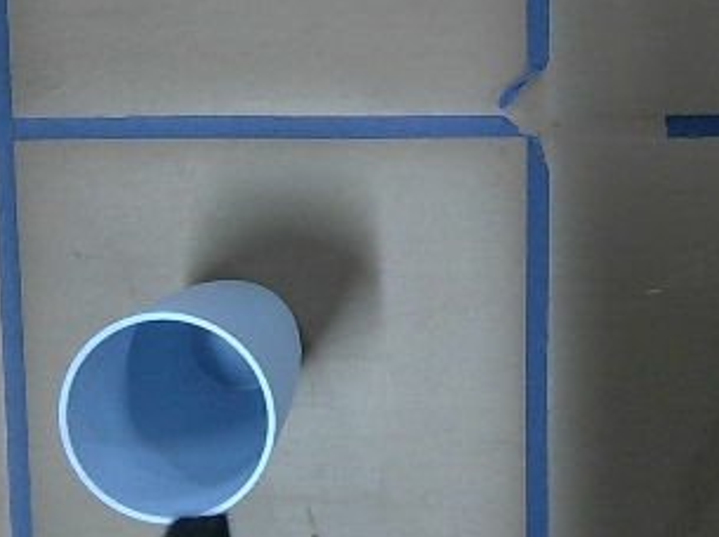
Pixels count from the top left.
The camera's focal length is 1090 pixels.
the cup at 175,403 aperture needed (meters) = 0.099
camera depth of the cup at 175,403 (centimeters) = 46.8
